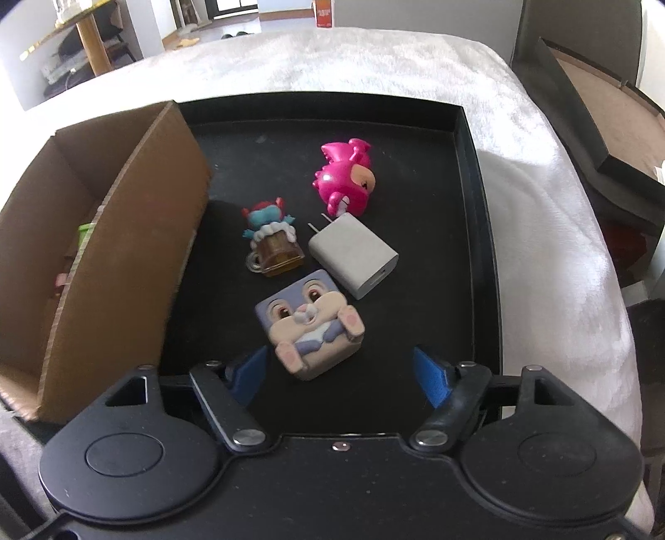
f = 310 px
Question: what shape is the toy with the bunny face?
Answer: it's a block shape with rounded edges, a bit like a cube.

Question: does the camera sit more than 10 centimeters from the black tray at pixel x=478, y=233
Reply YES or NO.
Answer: YES

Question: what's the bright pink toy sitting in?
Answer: the pink toy is sitting in the black tray.

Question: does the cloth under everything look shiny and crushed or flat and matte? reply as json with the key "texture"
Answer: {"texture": "shiny and crushed"}

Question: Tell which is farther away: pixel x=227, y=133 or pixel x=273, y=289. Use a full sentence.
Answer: Between pixel x=227, y=133 and pixel x=273, y=289, the object deeper in the scene is pixel x=227, y=133.

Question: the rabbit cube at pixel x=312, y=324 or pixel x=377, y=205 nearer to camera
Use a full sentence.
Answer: In the comparison between the rabbit cube at pixel x=312, y=324 and pixel x=377, y=205, the closer to the camera is the rabbit cube at pixel x=312, y=324.

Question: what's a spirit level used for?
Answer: it's used to check whether a surface is perfectly horizontal or vertical.

